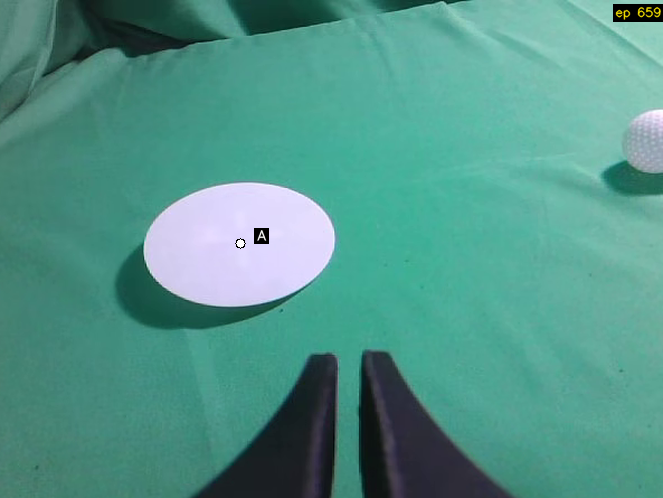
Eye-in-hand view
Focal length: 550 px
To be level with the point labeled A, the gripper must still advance 225mm.
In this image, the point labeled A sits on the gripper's left.
